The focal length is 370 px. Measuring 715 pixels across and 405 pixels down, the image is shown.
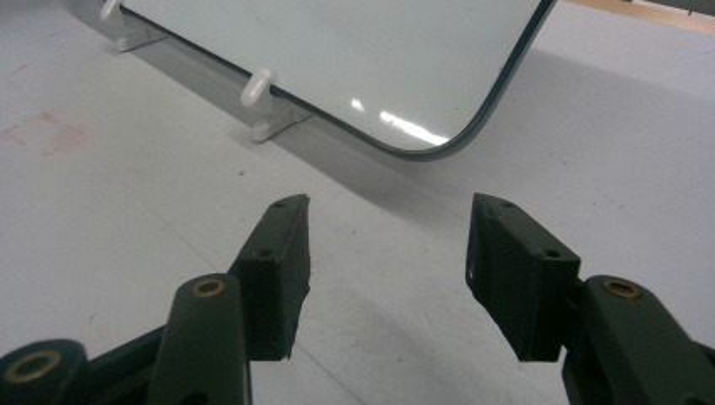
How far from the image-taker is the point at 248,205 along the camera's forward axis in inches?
7.31

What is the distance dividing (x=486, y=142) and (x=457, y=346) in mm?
124

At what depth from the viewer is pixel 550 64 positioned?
0.893 feet

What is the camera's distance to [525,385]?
0.426 ft

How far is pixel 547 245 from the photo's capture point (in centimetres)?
7.3

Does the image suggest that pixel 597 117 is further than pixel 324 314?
Yes

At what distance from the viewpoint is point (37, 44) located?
0.959ft

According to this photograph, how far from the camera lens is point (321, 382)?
0.131m

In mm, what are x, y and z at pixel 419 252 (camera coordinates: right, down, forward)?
(28, 23, 167)

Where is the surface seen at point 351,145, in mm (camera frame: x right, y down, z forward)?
(-3, -33, 214)

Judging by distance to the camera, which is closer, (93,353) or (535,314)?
(535,314)

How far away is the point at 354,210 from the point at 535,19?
0.112m

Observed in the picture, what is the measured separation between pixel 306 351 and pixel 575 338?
0.097 m

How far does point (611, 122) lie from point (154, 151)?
277mm

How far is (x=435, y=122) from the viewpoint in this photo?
0.515 feet

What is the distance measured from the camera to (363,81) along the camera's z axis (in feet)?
0.568

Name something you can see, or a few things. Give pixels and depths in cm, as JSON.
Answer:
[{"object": "desk", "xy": [127, 220], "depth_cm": 17.9}]

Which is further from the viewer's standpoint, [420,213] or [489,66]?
[420,213]
